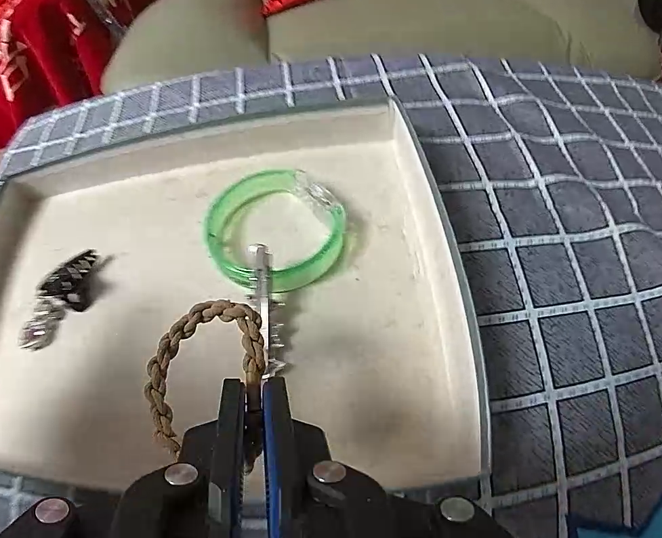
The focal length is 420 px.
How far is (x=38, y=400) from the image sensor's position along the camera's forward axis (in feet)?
0.58

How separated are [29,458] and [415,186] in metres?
0.26

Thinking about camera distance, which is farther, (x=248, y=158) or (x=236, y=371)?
(x=248, y=158)

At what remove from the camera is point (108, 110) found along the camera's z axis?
0.33 metres

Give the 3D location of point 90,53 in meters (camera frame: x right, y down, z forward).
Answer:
(-0.416, -0.407, 0.595)

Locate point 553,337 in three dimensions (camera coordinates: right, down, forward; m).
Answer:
(0.115, 0.032, 0.189)

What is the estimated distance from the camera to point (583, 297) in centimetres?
19.9

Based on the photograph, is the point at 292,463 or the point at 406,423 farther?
the point at 406,423

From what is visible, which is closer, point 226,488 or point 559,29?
point 226,488

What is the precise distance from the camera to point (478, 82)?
29.8 centimetres

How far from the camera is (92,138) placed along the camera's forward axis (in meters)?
0.31

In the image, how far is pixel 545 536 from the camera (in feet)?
0.46

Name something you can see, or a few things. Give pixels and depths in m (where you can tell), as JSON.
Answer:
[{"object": "silver toothed hair pin", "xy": [264, 293], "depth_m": 0.188}, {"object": "green bangle", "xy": [274, 232]}, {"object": "blue-grey checked cloth", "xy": [600, 266], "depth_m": 0.208}, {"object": "braided tan bracelet", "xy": [193, 347]}]

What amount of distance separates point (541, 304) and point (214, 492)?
7.42 inches

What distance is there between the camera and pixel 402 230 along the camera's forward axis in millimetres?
226

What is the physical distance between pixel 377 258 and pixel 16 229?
0.26 meters

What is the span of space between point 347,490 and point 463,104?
289 mm

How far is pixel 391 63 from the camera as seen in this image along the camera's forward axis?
31.8 cm
